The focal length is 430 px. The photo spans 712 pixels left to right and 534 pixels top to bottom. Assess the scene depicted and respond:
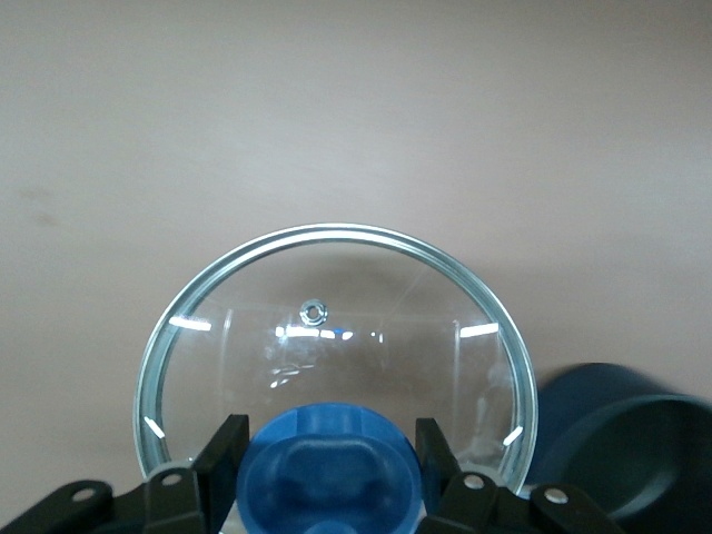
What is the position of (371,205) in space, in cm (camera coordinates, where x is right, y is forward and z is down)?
(0.9, 35.3, -5.4)

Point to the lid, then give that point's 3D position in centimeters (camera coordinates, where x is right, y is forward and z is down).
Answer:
[335,356], at (-1.9, 34.5, 6.8)

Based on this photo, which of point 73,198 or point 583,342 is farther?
point 583,342

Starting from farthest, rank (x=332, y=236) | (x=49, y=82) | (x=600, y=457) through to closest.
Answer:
1. (x=600, y=457)
2. (x=49, y=82)
3. (x=332, y=236)

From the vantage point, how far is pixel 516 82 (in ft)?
1.12

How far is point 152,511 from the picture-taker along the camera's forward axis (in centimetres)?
9.6

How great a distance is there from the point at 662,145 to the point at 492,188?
14.5cm

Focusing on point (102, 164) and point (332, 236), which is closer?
point (332, 236)

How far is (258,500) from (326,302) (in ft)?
0.71

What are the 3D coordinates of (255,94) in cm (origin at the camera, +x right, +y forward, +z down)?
(-8.3, 34.1, -14.1)

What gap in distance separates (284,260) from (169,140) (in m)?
0.13

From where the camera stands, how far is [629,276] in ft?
1.20

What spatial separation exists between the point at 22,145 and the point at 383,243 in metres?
0.33

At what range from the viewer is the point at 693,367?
0.38 m

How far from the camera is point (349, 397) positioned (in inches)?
13.68

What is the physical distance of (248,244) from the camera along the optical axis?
0.18m

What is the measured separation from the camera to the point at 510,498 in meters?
0.11

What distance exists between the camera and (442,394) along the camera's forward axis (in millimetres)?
344
